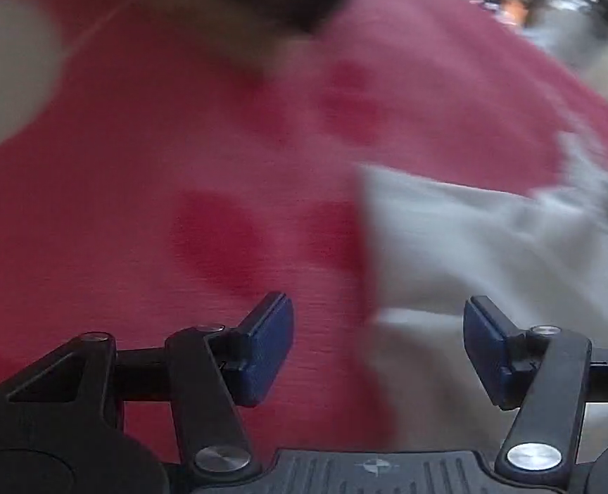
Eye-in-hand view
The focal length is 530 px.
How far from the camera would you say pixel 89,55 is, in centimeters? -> Roughly 25.9 centimetres
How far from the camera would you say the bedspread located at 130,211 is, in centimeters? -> Roughly 22.3 centimetres
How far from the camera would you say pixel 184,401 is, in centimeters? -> Roughly 8.4 centimetres
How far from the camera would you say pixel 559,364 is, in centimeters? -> Roughly 8.7 centimetres
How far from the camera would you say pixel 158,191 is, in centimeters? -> Roughly 23.6 centimetres
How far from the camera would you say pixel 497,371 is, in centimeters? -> Roughly 11.1 centimetres
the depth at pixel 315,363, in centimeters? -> Roughly 21.5 centimetres
